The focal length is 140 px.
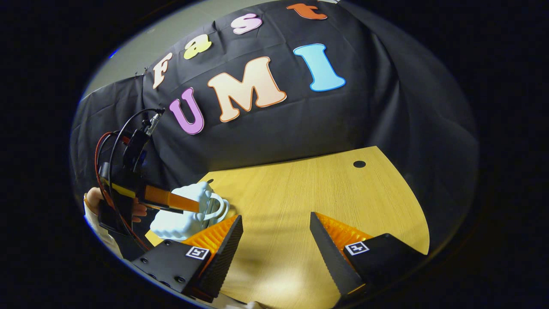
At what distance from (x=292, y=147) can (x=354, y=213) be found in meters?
0.48

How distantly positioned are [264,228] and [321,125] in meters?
0.55

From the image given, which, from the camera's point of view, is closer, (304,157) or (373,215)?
(373,215)

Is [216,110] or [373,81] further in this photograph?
[216,110]

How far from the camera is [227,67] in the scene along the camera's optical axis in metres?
0.56

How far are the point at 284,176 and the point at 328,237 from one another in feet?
1.77

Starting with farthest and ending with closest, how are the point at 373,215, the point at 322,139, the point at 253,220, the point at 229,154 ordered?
the point at 229,154 > the point at 322,139 > the point at 253,220 > the point at 373,215

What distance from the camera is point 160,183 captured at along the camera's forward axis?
896 mm

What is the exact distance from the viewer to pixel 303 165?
2.187 ft

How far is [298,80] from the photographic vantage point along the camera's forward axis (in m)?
0.54

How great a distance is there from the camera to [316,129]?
0.63m

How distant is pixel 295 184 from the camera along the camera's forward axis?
551 millimetres

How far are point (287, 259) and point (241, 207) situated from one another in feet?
1.01

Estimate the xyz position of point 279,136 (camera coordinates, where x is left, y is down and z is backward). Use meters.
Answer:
(-0.025, -0.130, -0.689)

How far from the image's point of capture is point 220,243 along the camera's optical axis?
0.282 feet

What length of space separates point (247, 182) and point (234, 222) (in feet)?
1.83

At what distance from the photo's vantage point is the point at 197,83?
24.31 inches

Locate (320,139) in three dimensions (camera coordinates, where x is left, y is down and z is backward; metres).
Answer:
(-0.226, -0.108, -0.657)

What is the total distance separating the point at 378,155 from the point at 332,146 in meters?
0.25

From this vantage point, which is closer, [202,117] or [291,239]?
[291,239]

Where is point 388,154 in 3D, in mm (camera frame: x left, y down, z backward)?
(-663, -27, -604)

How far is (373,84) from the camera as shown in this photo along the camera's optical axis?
0.45 metres

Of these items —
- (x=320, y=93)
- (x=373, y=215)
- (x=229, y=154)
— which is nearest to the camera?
(x=373, y=215)
